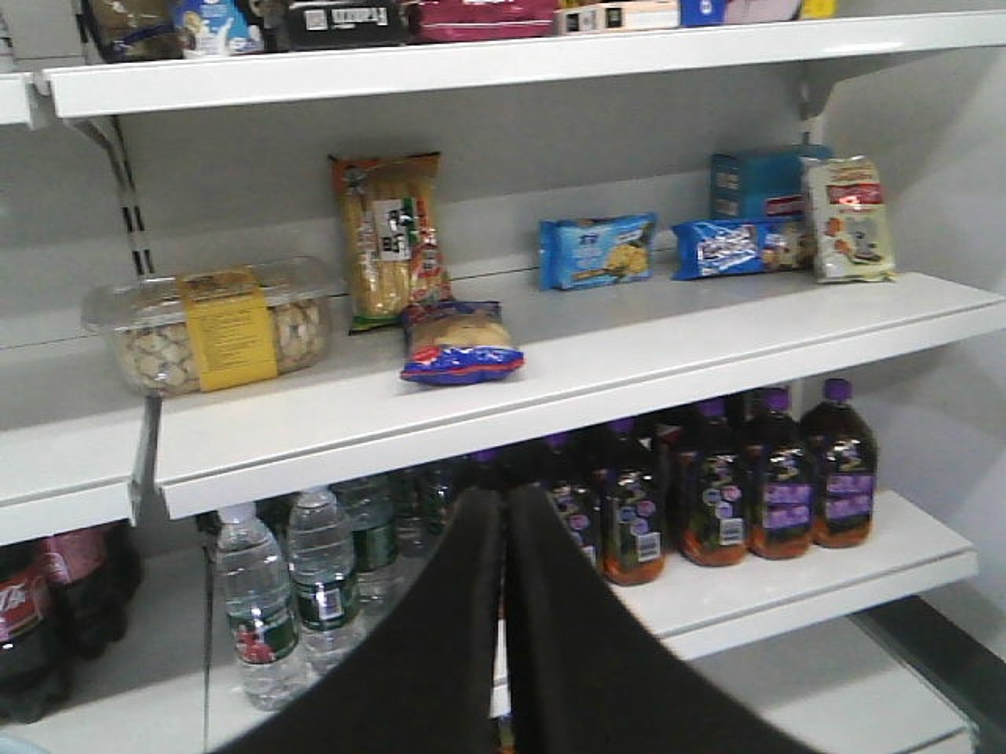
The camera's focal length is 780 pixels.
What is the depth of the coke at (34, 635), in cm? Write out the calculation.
Actual size ≈ 16.5 cm
Endpoints: (34, 556), (34, 720)
Apparent size = 720 − 556 = 164 px
Distance = focal length × actual size ÷ apparent size = 780 × 16.5 ÷ 164 = 78.5 cm
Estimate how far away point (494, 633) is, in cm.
8.0
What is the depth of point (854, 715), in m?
1.035
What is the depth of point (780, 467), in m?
0.891
